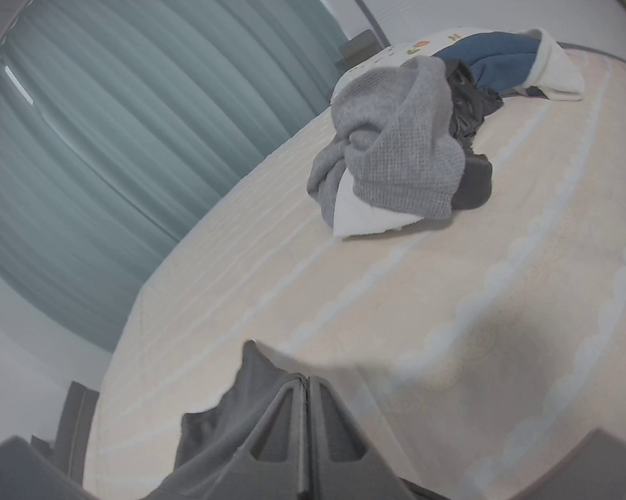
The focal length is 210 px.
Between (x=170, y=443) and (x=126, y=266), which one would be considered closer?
(x=170, y=443)

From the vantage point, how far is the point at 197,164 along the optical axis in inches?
45.02

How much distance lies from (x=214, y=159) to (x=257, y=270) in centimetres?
117.1

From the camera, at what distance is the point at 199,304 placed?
35.5 centimetres

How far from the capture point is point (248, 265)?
1.072 ft

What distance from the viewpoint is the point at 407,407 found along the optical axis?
9.7 cm

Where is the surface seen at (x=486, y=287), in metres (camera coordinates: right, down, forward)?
(0.116, 0.022, 0.115)

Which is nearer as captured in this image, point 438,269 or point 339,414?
point 339,414

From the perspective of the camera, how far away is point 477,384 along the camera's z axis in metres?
0.084

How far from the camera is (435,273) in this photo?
0.144 metres

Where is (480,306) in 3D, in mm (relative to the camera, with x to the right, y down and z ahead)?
(108, 33, 111)

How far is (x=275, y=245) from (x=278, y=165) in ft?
1.599

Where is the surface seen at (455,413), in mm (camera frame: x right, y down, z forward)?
(79, 85, 81)

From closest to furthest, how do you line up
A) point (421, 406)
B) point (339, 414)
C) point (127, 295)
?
point (339, 414)
point (421, 406)
point (127, 295)

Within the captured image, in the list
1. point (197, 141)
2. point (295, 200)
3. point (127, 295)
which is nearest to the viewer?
point (295, 200)

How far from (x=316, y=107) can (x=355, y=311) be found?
4.797 ft

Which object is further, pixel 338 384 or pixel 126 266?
pixel 126 266

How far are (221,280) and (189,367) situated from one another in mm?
159

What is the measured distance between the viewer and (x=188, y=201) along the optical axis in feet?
3.991

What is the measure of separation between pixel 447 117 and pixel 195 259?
2.195 feet

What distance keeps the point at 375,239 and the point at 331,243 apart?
54 mm

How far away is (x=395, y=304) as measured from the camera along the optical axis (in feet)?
0.483

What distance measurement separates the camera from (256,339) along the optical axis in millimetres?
204
